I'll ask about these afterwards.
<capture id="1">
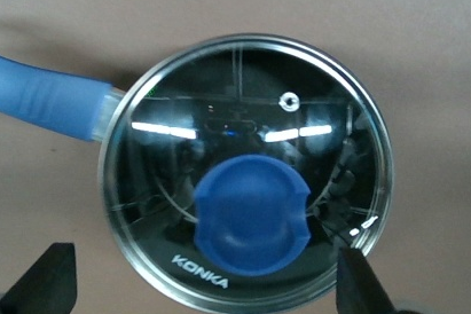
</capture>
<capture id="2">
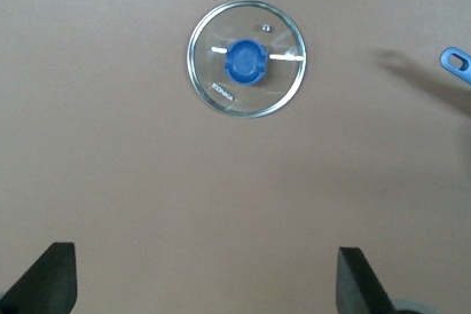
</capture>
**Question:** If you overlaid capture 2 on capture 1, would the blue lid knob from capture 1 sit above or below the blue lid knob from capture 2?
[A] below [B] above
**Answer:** A

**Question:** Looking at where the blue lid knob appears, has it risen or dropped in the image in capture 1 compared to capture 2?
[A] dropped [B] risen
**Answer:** A

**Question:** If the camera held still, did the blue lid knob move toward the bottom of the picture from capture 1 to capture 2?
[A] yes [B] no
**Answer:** B

